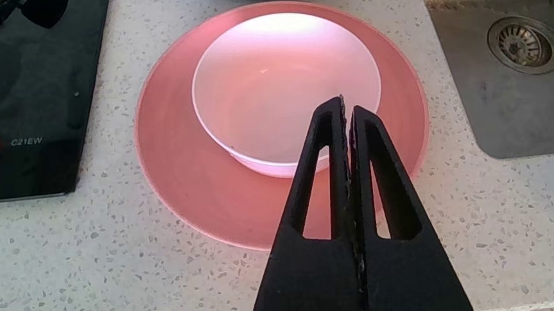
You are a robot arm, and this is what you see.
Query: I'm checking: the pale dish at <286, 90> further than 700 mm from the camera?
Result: No
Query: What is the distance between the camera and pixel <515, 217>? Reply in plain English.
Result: 261 mm from the camera.
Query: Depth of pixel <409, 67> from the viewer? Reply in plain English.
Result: Close to 280 mm.
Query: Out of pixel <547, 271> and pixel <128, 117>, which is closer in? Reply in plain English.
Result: Pixel <547, 271>, I think.
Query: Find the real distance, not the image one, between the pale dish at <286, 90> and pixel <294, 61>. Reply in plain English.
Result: Approximately 20 mm.
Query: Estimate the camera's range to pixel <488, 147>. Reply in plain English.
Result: Somewhere near 297 mm.
